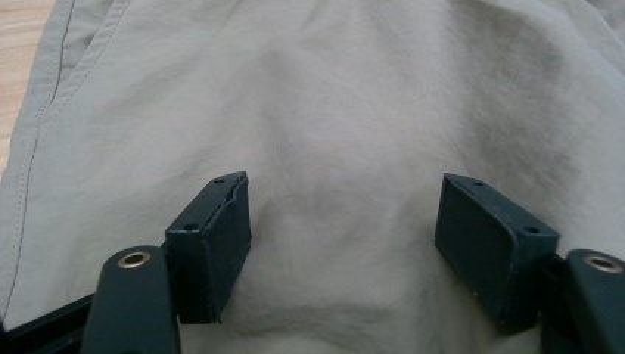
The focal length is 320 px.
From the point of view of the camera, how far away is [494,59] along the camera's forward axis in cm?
15.4

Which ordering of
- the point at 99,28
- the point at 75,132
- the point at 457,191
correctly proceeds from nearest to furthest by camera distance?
1. the point at 457,191
2. the point at 75,132
3. the point at 99,28

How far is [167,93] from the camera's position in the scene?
0.460 feet

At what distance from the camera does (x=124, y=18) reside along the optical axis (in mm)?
167

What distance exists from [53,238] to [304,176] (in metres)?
0.08

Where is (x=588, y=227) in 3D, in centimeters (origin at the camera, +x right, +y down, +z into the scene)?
(8.5, 1.6, 9.8)

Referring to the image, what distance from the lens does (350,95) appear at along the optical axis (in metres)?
0.14

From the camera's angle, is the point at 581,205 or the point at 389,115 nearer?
the point at 581,205

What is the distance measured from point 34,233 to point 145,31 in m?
0.11

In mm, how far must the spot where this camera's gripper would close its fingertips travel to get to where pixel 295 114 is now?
41

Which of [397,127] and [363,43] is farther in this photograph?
[363,43]

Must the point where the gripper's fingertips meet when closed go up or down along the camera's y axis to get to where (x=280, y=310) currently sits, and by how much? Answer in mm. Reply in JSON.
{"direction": "down", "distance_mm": 30}

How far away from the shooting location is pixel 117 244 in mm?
97

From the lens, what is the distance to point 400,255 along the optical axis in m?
0.10

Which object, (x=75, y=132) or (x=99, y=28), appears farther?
(x=99, y=28)

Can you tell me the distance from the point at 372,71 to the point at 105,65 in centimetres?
12.5

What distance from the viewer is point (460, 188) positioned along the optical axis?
0.09 m

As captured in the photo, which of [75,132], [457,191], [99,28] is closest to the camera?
[457,191]

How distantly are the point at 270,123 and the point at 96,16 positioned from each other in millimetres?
125

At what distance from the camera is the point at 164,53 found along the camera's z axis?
15.7 cm

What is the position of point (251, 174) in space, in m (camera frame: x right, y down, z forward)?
(-0.022, -0.001, 0.114)

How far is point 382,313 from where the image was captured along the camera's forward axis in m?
0.09

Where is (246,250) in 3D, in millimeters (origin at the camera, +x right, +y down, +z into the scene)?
(-19, 21, 93)

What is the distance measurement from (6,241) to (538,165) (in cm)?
17.5

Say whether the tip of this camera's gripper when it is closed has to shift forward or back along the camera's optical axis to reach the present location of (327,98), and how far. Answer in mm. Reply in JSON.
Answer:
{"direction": "forward", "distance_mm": 23}

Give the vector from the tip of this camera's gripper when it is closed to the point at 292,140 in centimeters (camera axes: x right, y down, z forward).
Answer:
(-1.7, -2.1, 0.7)

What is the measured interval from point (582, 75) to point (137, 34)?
21.0 cm
